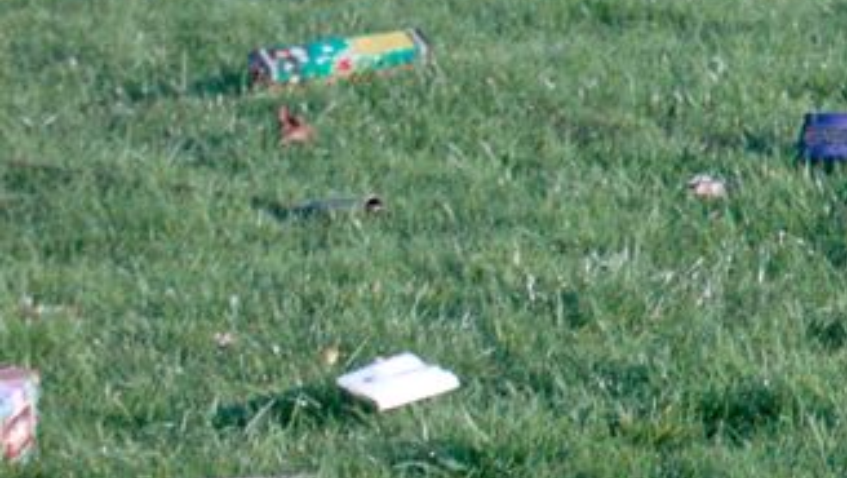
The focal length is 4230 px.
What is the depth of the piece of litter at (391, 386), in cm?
978.9
